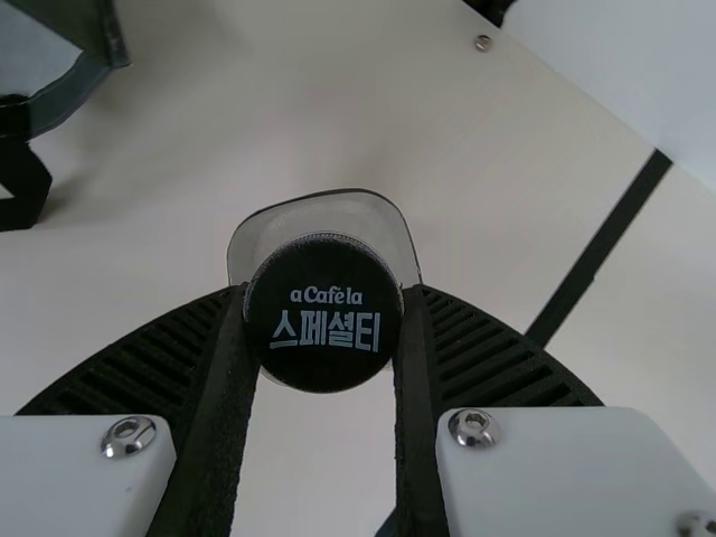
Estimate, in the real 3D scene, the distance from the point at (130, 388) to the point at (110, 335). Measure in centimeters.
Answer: 27.7
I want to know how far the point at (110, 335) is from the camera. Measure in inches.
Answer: 12.5
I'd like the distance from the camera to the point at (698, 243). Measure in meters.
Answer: 0.341
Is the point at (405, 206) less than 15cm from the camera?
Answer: No
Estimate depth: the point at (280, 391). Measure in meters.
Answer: 0.319
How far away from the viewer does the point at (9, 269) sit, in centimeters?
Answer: 31.7
